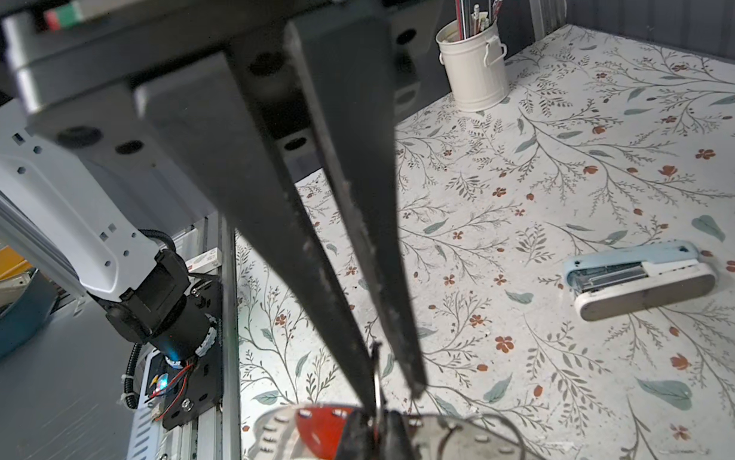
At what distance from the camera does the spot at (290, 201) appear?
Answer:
8.0 cm
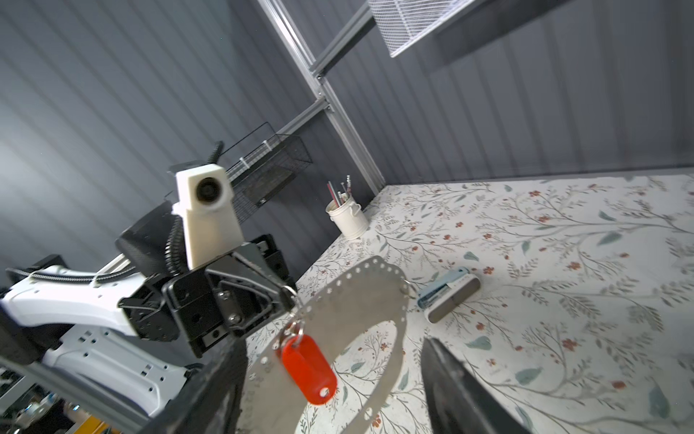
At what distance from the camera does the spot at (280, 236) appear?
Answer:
83.0 cm
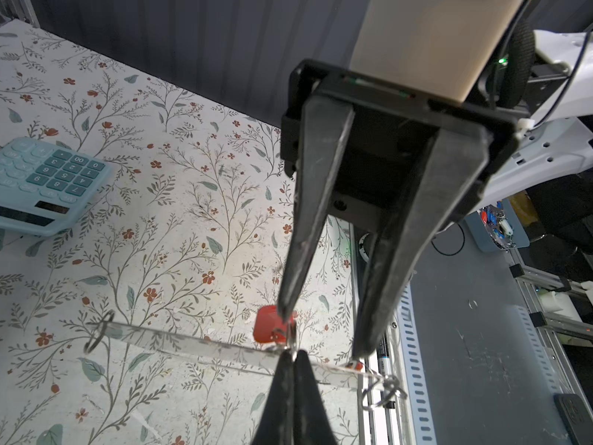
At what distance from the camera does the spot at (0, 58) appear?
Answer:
40.3 cm
